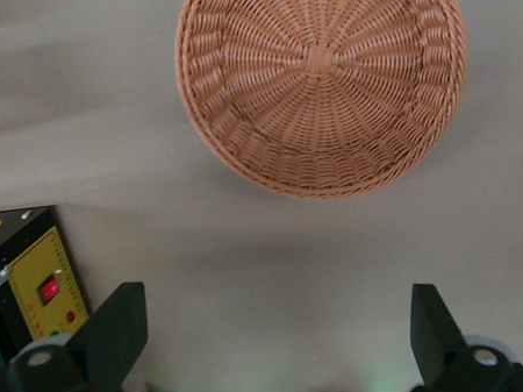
You're trying to reach the basket near [321, 52]. Move left or right?
[1] left [2] right
2

How far past the fingertips, in the pointing direction, is the basket near [321, 52]?
[1] 0.347m [2] 0.205m
1

In this camera frame, is the basket near [321, 52] above or below where the gripper is pointing, i.e. should it move up or down?
[1] up [2] down
1

